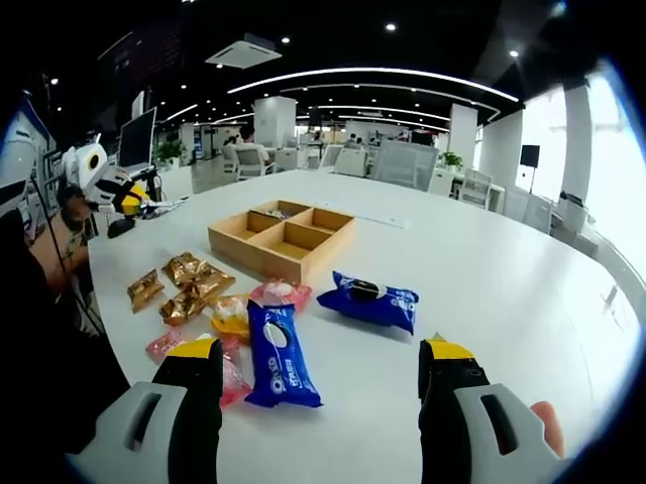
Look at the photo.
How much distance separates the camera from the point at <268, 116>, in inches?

180 inches

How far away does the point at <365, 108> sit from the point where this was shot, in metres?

4.72 metres

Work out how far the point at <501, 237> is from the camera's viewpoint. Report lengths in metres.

0.51 metres

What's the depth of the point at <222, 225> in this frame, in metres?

0.37 metres

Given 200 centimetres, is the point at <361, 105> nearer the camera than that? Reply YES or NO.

NO

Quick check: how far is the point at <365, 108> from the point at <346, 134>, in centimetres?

94 centimetres

